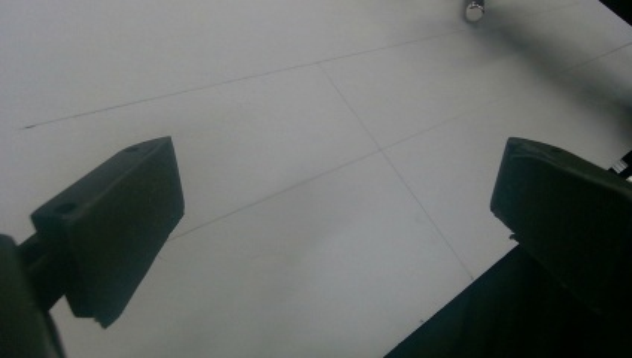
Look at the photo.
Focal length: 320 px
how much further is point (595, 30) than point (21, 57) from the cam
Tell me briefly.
10.6 inches behind.
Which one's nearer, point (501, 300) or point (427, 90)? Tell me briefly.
point (501, 300)
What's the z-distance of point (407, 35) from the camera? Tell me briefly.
About 12.8 inches.
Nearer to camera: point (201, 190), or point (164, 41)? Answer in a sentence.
The nearer one is point (201, 190).
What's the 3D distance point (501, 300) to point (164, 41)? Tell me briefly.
Straight line: 11.4 inches.
